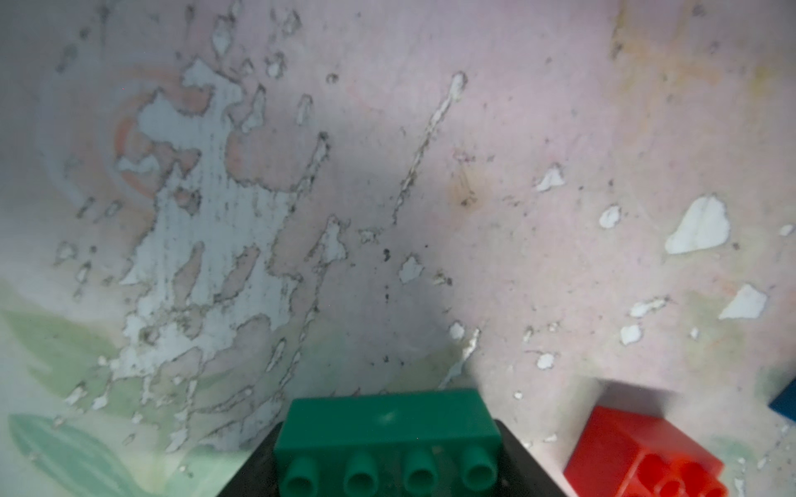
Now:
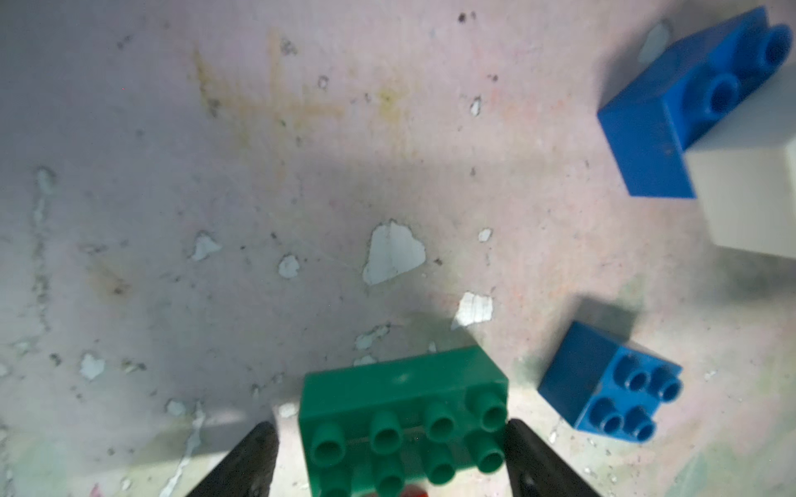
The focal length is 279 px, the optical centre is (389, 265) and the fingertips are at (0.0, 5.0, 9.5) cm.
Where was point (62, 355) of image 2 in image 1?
[392, 253]
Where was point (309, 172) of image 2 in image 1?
[665, 130]
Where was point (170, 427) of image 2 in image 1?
[443, 349]
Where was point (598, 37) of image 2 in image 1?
out of view
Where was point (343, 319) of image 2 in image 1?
[631, 282]
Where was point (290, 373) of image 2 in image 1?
[564, 324]
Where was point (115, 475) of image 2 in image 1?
[378, 383]
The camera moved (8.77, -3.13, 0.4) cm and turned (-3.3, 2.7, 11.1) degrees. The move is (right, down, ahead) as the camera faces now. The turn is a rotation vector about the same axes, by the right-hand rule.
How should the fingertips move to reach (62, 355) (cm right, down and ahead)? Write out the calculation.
Same point in image 1: (392, 253)
Lens distortion: small
Without the rotation = (392, 253) rotated by (3.3, -2.7, -11.1) degrees = (375, 238)
Disparity in x = 375 - 62 = 313 px
Pixels from centre = 375 - 389 = -14 px
Depth = (focal length × move right - pixels from centre × move ahead) / disparity = (279 × 8.77 - (-14) × 0.4) / 313 = (2446.83 - (-5.6)) / 313 = 2452.43 / 313 = 7.8 cm
Right of the camera ≈ -9.2 cm
Down from the camera ≈ 2.3 cm
From the fingertips = (right, down, depth) - fingertips = (-9.2, 2.3, 7.8) - (0.0, 5.0, 9.5) = (-9.2, -2.7, -1.7) cm
If I closed now, would that point be between the fingertips? no
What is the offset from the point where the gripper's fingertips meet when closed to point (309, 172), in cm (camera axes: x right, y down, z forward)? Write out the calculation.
Same point in image 1: (665, 130)
Lens distortion: small
Without the rotation = (665, 130) rotated by (3.3, -2.7, -11.1) degrees = (617, 66)
Disparity in x = 617 - 309 = 308 px
Pixels from centre = 617 - 389 = 228 px
Depth = (focal length × move right - pixels from centre × move ahead) / disparity = (279 × 8.77 - 228 × 0.4) / 308 = (2446.83 - 91.2) / 308 = 2355.63 / 308 = 7.6 cm
Right of the camera ≈ -2.2 cm
Down from the camera ≈ -2.4 cm
From the fingertips = (right, down, depth) - fingertips = (-2.2, -2.4, 7.6) - (0.0, 5.0, 9.5) = (-2.2, -7.4, -1.9) cm
If I closed now, would that point be between the fingertips? no
